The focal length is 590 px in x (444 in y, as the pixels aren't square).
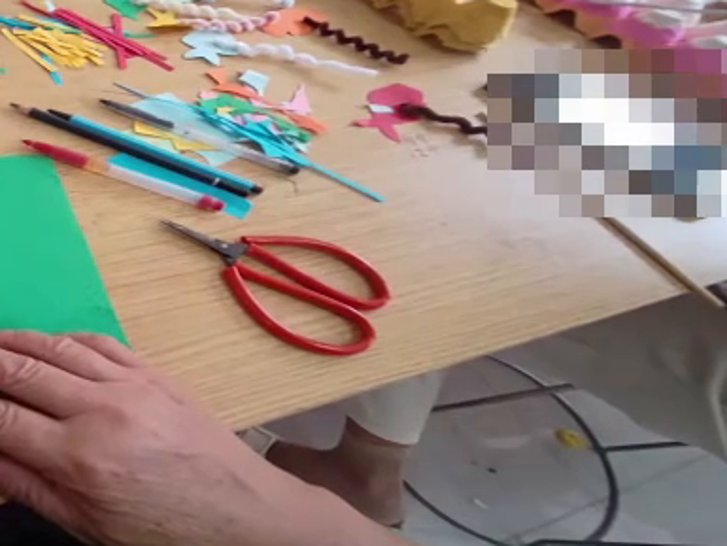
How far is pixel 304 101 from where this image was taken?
0.451 meters

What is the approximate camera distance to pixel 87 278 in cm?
28.4

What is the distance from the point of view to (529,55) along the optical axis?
0.578 m

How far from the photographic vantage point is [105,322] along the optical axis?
10.94 inches

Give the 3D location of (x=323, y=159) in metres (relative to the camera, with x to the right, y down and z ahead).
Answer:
(-0.015, -0.092, 0.418)

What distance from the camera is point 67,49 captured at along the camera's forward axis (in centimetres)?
36.9

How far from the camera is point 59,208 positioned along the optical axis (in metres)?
0.297

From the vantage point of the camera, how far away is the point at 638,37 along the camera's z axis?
667 mm

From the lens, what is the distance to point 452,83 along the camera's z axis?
1.753ft

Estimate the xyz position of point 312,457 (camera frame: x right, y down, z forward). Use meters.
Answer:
(-0.075, 0.347, 1.036)

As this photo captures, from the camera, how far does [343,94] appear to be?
474 mm
